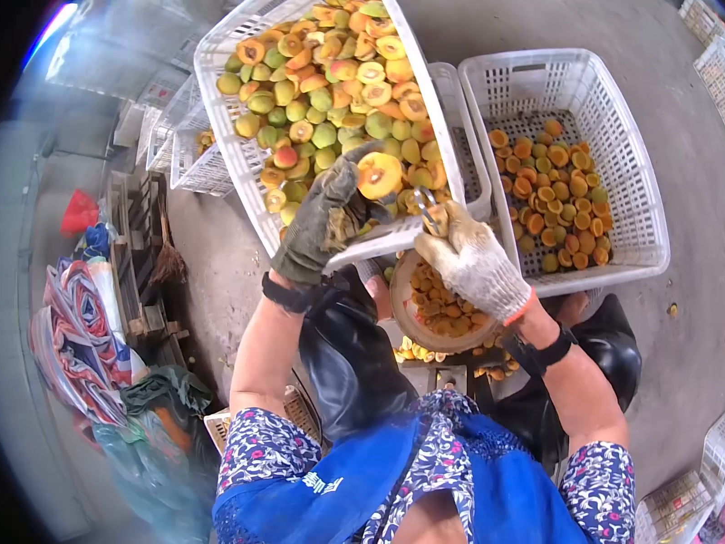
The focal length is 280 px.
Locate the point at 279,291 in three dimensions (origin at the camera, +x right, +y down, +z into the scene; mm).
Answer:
(-96, 22, 313)

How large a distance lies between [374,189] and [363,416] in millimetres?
338

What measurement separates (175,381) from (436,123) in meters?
1.446

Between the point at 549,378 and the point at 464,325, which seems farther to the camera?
the point at 464,325

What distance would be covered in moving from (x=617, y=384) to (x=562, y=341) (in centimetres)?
13.6

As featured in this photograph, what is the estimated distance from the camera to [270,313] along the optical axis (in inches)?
12.32

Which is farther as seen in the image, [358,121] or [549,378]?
[358,121]

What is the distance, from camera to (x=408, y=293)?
2.224 feet

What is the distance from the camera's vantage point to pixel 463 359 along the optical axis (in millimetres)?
747

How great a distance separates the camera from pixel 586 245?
0.539 m

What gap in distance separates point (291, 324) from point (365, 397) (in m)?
0.173

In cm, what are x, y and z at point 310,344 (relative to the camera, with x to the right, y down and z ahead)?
(-8.1, 11.1, 41.6)

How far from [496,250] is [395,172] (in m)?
0.131

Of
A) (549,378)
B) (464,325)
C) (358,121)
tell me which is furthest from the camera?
(464,325)

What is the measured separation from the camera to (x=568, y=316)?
21.17 inches

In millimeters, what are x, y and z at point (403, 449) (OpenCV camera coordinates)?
(36, 175, 234)

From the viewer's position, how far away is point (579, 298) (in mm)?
533

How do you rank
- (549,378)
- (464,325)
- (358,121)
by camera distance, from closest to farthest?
(549,378), (358,121), (464,325)

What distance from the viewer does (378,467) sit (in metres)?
0.211

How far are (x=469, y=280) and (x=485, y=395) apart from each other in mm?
315

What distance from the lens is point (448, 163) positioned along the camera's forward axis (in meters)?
0.321

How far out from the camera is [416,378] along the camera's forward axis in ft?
2.642
